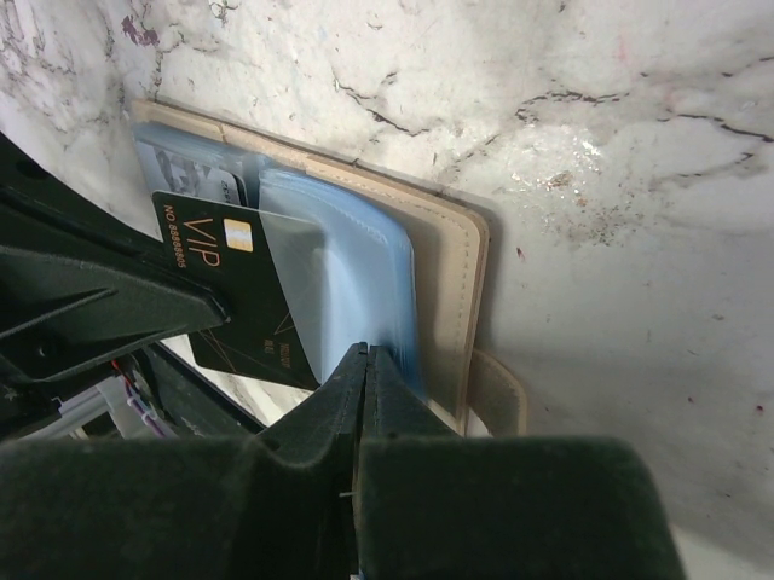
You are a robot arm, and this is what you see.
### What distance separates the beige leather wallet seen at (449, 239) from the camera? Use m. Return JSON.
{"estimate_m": 0.111}

